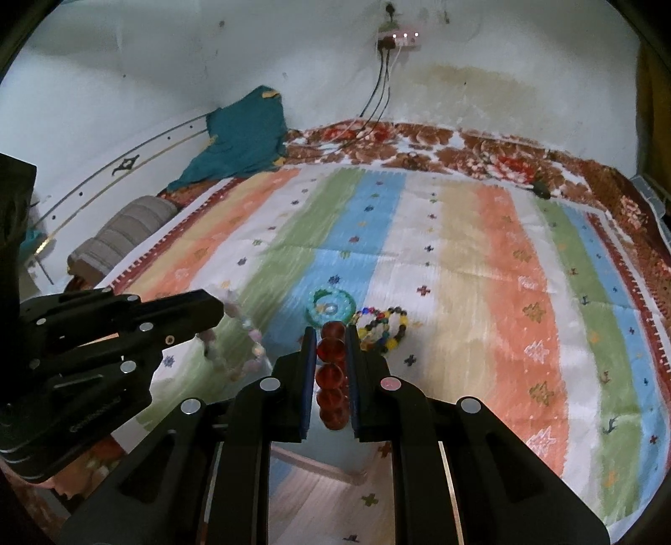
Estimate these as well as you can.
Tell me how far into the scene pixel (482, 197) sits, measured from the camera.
Approximately 56.2 cm
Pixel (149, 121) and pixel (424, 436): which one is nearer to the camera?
Pixel (424, 436)
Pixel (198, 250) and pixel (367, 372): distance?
Approximately 55.1 cm
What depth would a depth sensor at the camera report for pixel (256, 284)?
Approximately 42.4 cm
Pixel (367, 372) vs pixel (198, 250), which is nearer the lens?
Pixel (367, 372)
